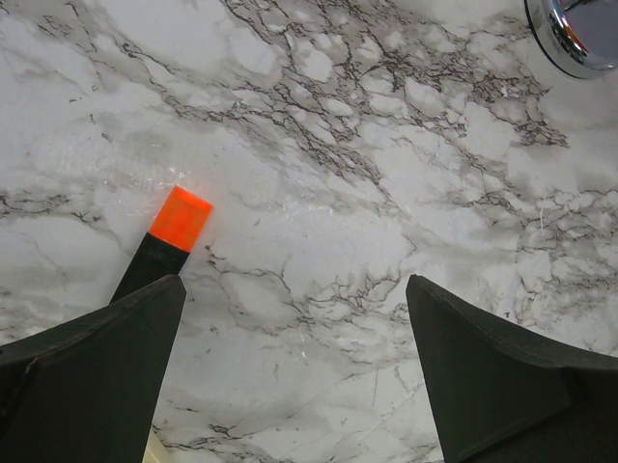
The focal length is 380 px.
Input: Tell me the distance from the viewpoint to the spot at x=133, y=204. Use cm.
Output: 22.8
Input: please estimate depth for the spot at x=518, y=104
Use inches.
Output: 13.0
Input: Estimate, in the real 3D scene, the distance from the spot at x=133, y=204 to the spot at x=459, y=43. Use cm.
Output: 27.7
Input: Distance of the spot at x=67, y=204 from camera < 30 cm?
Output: yes
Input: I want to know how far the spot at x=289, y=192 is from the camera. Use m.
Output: 0.261
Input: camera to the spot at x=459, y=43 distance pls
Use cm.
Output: 30.5
